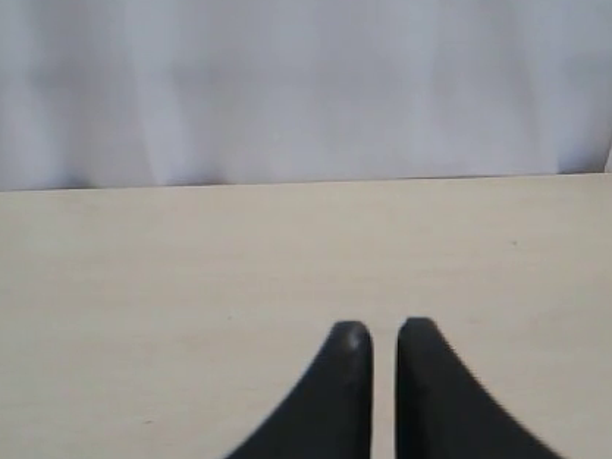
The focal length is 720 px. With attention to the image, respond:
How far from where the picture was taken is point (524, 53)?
0.69m

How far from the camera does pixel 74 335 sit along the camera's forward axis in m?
0.52

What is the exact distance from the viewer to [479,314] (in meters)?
0.53

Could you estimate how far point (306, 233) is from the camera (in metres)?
0.65

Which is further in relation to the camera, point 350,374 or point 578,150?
point 578,150

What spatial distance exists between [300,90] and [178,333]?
28.8 cm

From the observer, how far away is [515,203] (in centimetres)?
69.7

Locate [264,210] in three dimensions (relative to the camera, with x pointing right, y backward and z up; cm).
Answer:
(-3.9, -69.5, 1.8)

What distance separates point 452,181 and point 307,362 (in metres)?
0.33

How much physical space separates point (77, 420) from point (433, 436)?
1.334 ft

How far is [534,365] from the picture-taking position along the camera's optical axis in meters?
0.48

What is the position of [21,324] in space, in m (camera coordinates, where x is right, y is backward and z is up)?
(-0.201, -0.538, -0.067)

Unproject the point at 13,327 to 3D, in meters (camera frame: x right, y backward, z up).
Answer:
(-0.205, -0.534, -0.069)

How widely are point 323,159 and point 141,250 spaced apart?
211 millimetres

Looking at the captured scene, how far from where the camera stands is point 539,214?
673 mm

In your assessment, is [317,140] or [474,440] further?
[317,140]

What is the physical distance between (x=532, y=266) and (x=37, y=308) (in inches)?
15.20

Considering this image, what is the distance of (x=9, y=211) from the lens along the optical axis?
0.70 m

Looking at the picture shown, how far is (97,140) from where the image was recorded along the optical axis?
0.73 metres

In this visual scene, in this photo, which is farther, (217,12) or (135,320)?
(217,12)

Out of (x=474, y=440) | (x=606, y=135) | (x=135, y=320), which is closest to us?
(x=474, y=440)

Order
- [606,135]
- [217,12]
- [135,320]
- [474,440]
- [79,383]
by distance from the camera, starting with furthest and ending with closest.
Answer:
[606,135], [217,12], [135,320], [79,383], [474,440]

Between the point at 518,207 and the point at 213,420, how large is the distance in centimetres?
38.5
